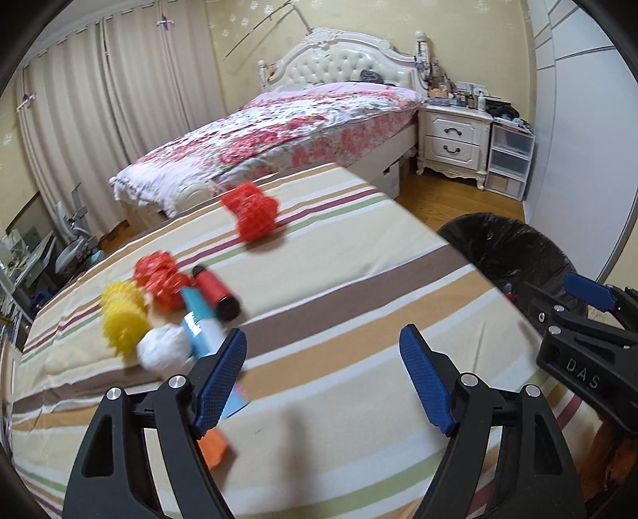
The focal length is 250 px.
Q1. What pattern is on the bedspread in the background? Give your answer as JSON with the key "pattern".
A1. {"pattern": "floral"}

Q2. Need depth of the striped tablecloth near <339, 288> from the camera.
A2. 19 centimetres

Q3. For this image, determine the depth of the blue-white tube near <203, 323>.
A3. 17 centimetres

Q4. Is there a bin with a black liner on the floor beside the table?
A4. Yes, there is.

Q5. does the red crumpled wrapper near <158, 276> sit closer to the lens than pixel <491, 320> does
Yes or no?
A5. no

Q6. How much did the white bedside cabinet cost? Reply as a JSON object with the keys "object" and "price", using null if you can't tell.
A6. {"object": "white bedside cabinet", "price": null}

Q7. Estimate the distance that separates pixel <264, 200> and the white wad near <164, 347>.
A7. 17 centimetres

